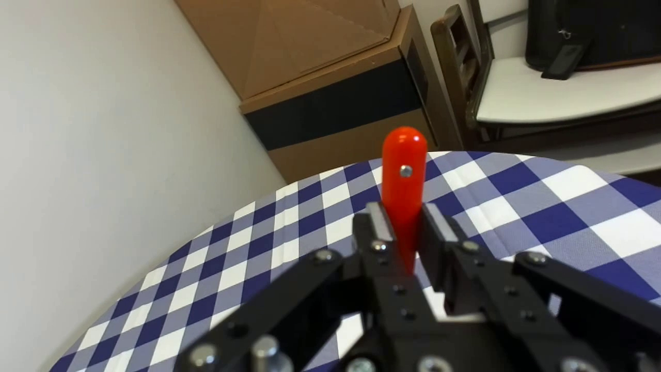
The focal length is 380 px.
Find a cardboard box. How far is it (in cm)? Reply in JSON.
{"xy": [322, 119], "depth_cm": 122.4}
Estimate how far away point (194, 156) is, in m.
1.045
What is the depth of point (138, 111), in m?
0.914
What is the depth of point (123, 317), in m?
0.617
